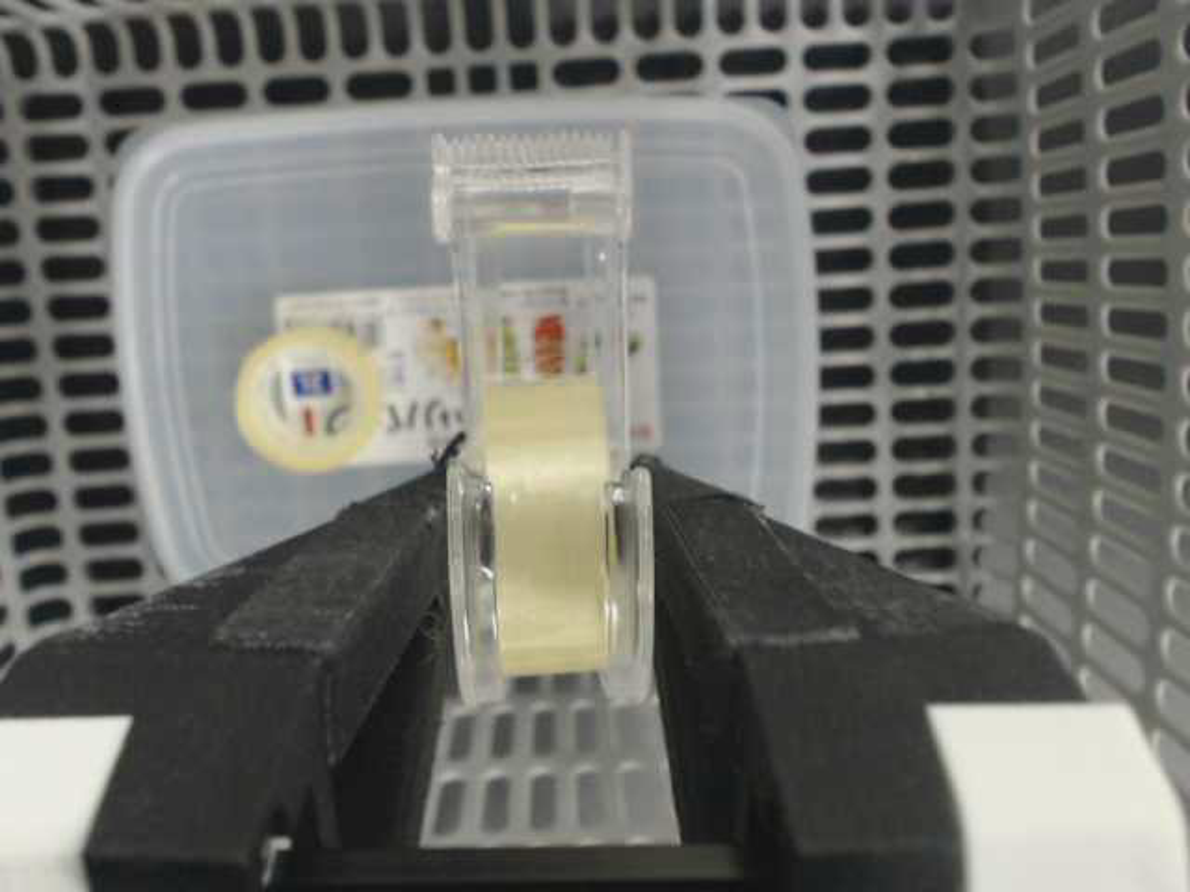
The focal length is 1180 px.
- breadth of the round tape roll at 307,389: 42 millimeters
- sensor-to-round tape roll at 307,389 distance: 357 millimeters
